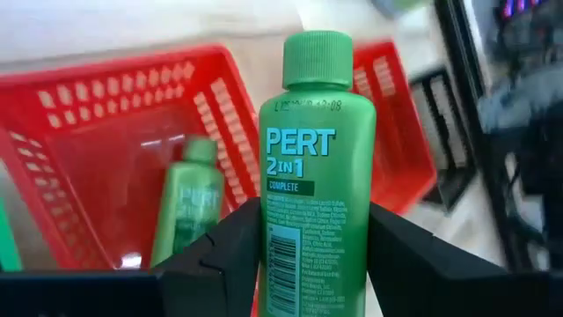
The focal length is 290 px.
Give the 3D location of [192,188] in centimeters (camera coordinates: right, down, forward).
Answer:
(-5.6, 1.7, 17.5)

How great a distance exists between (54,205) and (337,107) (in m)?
0.13

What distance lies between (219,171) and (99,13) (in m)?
0.13

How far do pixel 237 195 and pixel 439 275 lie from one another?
159mm

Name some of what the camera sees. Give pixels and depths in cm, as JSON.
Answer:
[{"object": "red basket", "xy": [97, 97], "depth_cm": 14.5}]

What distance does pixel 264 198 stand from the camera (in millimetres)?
90

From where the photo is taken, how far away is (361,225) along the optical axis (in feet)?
0.28

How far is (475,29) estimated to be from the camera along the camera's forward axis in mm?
536

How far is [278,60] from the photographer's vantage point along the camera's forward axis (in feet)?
0.85

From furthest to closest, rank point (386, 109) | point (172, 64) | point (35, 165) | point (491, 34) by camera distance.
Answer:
point (491, 34), point (386, 109), point (172, 64), point (35, 165)

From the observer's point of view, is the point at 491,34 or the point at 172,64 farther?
the point at 491,34

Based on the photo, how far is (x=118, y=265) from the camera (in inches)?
6.63

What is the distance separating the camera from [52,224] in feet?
0.36

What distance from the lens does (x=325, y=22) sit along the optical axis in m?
0.30

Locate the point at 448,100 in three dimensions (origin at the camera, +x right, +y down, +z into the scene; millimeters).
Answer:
(214, -79, 369)

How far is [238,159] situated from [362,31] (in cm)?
25.0

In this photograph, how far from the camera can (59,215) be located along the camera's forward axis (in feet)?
0.41

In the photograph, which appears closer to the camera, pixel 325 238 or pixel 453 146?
pixel 325 238
